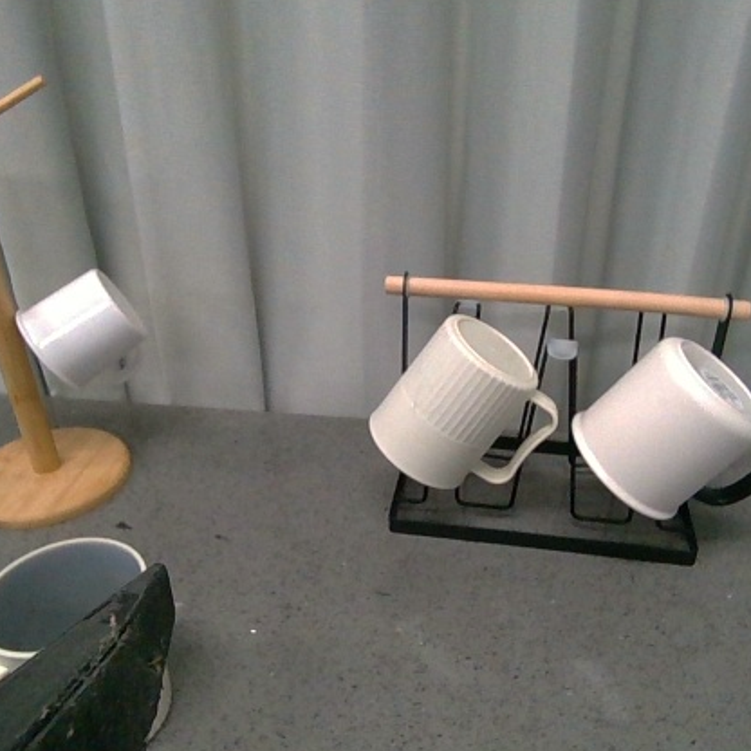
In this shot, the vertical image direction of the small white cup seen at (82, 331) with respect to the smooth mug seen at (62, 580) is up.
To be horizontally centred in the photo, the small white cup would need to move right.
